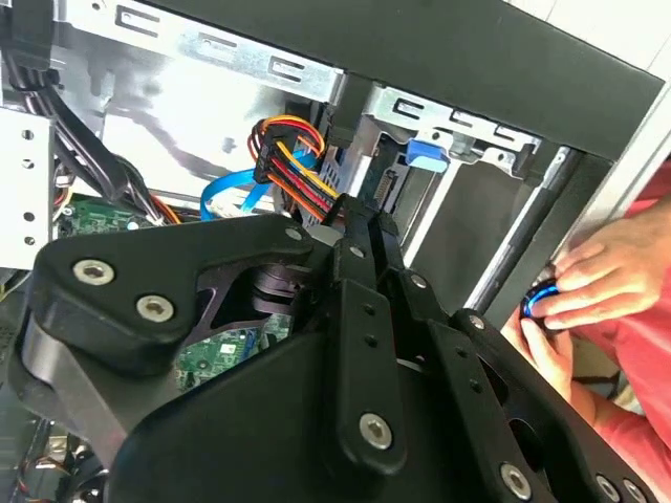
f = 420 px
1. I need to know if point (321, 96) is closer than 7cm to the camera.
No.
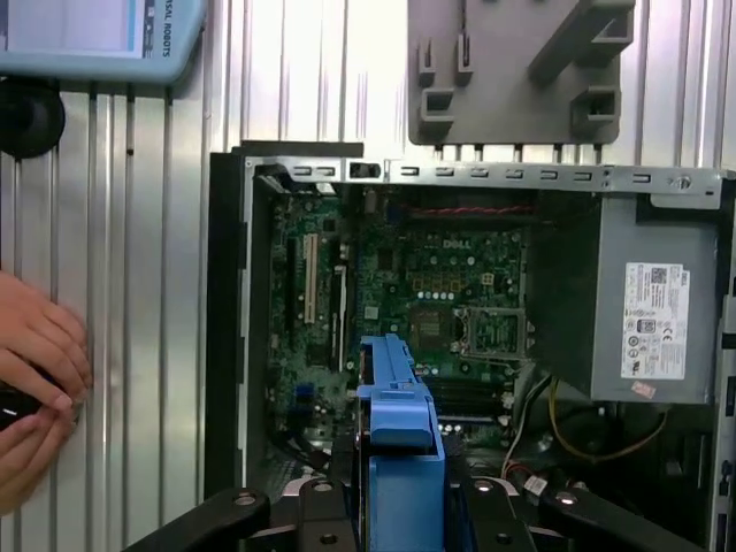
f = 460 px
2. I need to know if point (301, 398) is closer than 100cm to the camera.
Yes.
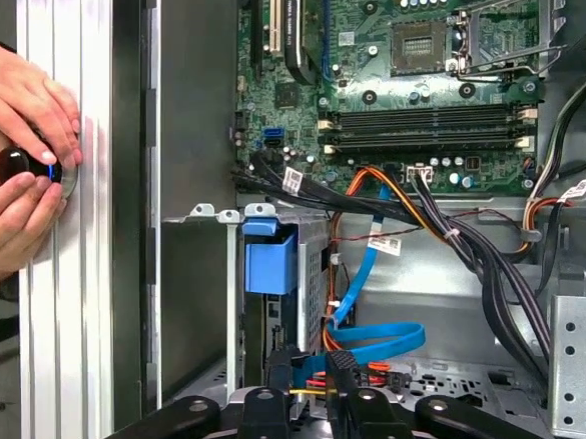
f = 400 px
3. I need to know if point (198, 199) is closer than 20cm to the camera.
No.
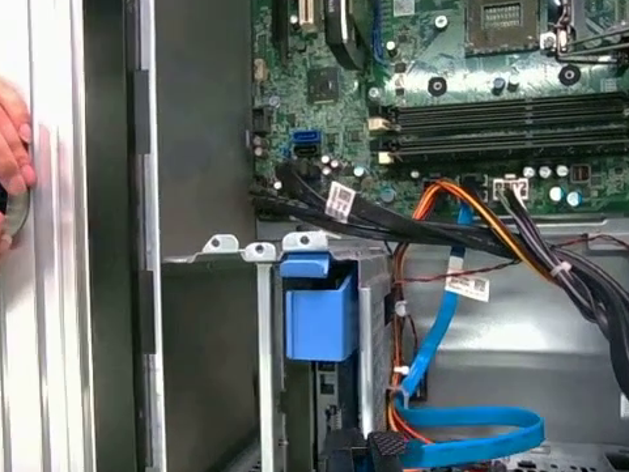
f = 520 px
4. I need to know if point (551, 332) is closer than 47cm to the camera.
Yes.
